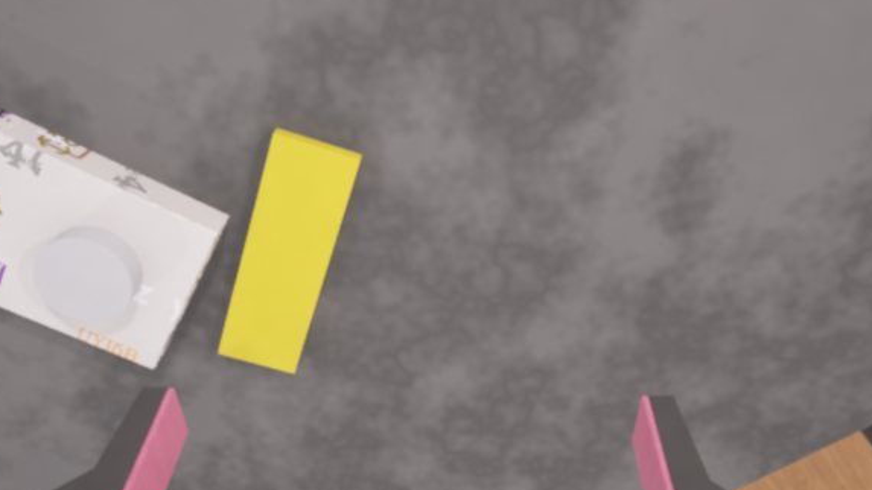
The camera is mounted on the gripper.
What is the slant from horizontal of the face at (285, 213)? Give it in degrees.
~0°
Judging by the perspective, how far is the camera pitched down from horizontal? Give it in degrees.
~63°
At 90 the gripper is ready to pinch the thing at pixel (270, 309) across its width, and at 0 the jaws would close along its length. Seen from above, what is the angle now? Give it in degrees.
~72°
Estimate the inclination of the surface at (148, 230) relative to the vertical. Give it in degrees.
~90°
